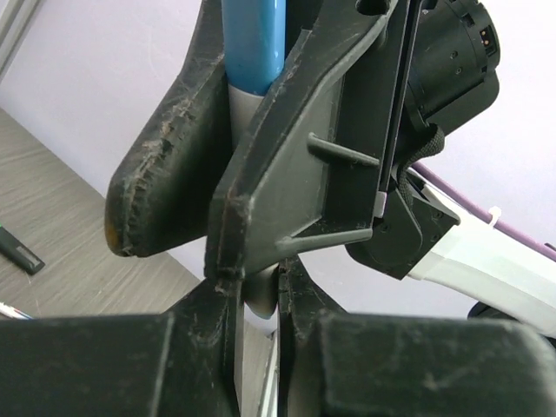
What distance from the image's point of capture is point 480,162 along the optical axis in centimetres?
62.6

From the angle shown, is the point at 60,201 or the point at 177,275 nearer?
the point at 60,201

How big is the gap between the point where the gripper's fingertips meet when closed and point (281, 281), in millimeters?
44

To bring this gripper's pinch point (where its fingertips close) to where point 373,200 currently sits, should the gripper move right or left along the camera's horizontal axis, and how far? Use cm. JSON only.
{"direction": "right", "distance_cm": 3.7}

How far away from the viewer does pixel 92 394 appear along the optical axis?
30 millimetres

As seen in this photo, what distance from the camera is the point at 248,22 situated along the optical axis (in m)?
0.072

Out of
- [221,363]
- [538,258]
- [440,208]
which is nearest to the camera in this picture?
[221,363]

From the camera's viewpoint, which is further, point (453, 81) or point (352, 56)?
point (453, 81)

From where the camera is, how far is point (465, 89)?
0.203 m

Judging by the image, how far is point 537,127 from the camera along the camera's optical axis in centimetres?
60.0

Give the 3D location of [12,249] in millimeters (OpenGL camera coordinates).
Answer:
(-336, -52, -458)

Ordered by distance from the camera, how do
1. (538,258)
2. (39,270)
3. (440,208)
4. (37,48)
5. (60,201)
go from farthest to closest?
(37,48), (60,201), (39,270), (538,258), (440,208)

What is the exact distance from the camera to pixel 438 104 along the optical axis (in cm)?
20.5

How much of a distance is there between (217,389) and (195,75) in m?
0.063

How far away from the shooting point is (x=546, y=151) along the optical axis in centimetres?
61.0

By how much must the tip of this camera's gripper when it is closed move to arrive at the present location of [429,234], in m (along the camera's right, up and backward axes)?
(0.104, 0.002, -0.092)

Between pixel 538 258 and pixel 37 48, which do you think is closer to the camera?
pixel 538 258

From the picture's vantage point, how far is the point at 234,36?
7.4cm

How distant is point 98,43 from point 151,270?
15.55 inches

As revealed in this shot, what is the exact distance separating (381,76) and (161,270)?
61.0 centimetres

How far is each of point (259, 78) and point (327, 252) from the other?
0.651 metres

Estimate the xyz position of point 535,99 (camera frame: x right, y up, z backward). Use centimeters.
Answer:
(39.5, 16.7, -58.6)

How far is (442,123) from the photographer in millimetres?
217

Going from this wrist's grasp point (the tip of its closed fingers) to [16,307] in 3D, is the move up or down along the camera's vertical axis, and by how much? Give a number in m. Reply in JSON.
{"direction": "down", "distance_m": 0.098}

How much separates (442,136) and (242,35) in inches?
6.90

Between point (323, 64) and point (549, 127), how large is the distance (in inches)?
26.28

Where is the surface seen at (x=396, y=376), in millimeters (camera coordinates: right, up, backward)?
(10, -14, -31)
